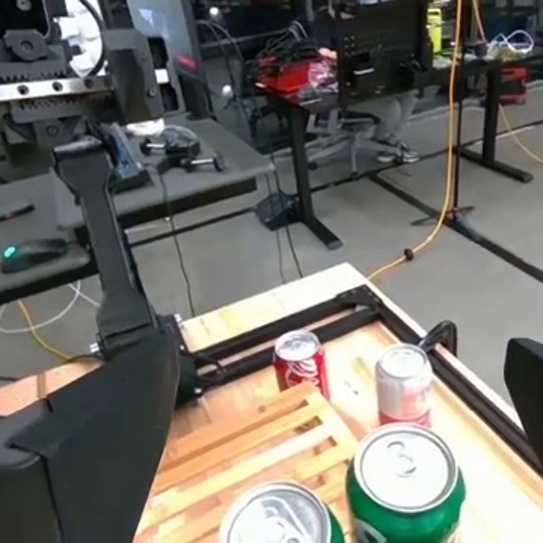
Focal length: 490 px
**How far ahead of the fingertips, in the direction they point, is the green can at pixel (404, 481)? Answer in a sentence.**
The approach depth from the fingertips to the green can at pixel (404, 481) is about 4.0 in.

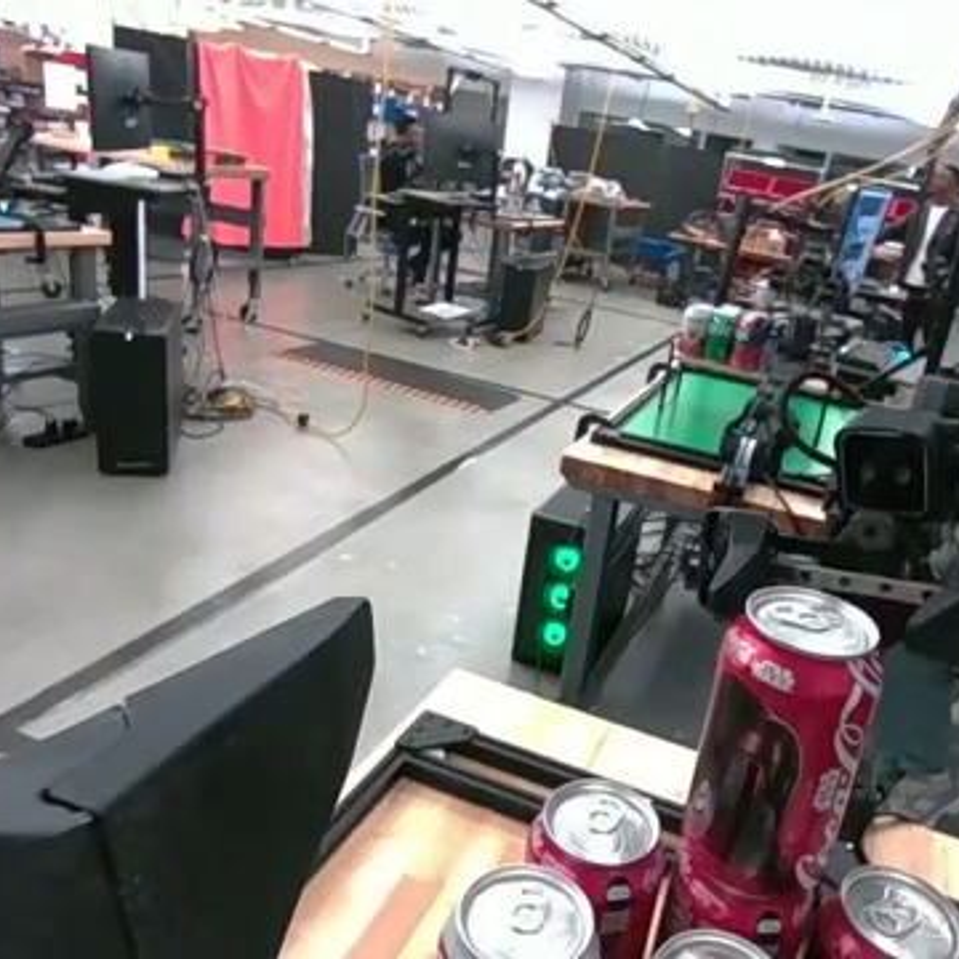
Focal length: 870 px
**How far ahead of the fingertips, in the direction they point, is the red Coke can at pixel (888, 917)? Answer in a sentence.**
The approach depth from the fingertips to the red Coke can at pixel (888, 917) is about 7.3 in.

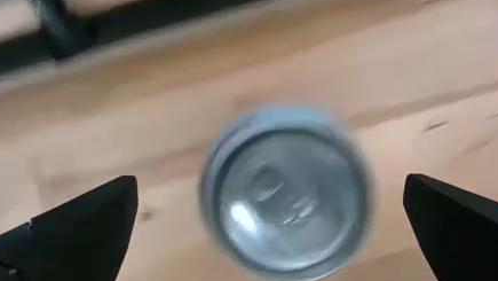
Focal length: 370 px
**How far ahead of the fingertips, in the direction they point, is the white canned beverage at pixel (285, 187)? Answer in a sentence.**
The approach depth from the fingertips to the white canned beverage at pixel (285, 187) is about 0.5 in.

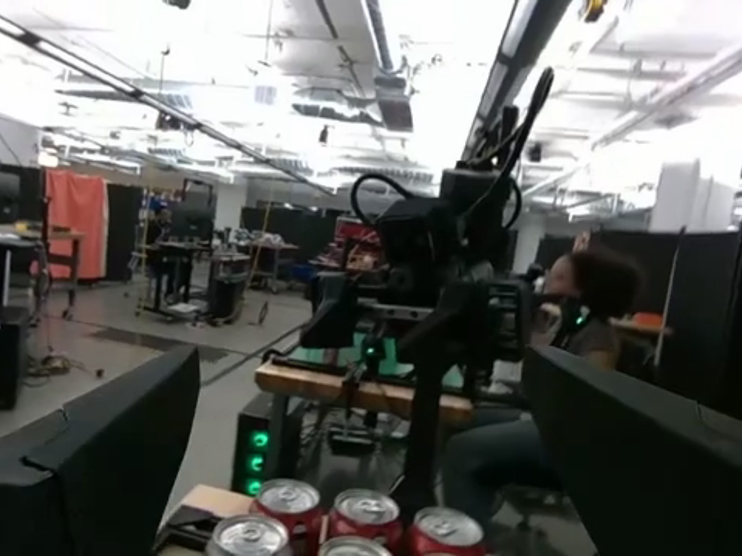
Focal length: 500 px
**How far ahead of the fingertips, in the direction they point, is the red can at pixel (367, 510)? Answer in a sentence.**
The approach depth from the fingertips to the red can at pixel (367, 510) is about 9.4 in.

